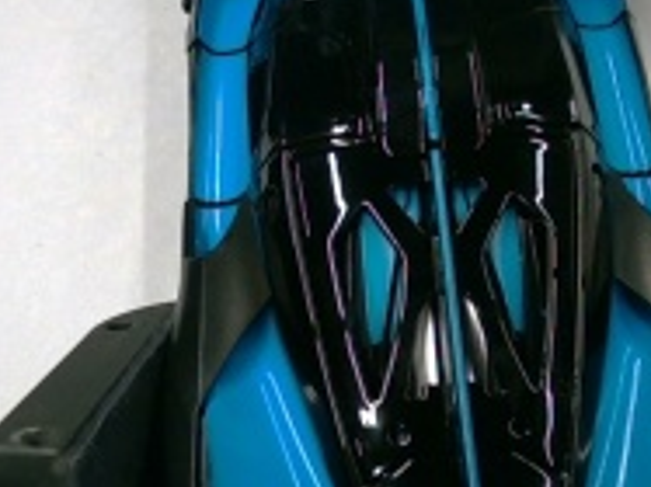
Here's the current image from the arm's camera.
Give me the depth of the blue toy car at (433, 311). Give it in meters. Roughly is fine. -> Approximately 0.07 m.
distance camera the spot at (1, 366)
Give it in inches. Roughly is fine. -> Looks like 4 in.
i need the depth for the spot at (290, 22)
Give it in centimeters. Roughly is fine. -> The depth is 9 cm.
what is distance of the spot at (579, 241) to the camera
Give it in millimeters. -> I'd say 77 mm.
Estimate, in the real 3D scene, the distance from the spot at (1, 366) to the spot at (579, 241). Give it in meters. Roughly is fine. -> Looks like 0.08 m.
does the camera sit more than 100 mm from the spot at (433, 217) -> No.
